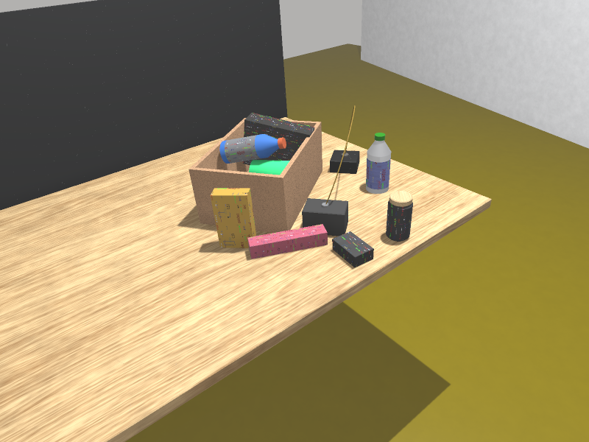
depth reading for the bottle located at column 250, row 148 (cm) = 118.9
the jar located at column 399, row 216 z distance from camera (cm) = 104.7
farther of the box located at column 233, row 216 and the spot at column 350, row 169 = spot at column 350, row 169
